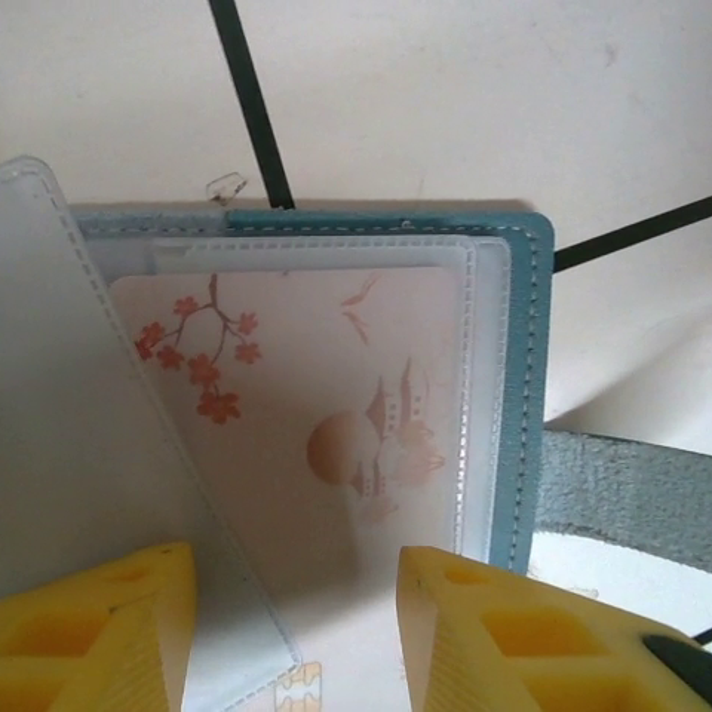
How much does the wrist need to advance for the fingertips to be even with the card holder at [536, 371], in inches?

About 1.1in

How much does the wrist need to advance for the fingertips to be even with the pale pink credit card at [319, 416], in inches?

About 0.5in

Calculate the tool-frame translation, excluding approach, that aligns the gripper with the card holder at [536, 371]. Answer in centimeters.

Right: 4.4cm; up: 2.2cm

